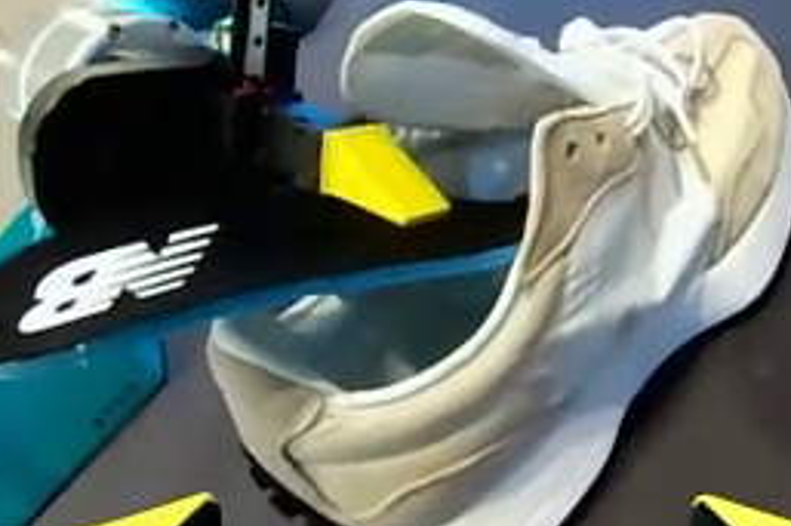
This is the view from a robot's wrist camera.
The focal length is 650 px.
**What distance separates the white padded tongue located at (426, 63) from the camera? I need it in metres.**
0.190 m.

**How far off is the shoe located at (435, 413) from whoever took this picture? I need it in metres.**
0.171 m.

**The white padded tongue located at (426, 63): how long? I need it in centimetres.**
8.3 cm.

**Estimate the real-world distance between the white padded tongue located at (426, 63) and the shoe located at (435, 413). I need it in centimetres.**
10.2 cm.

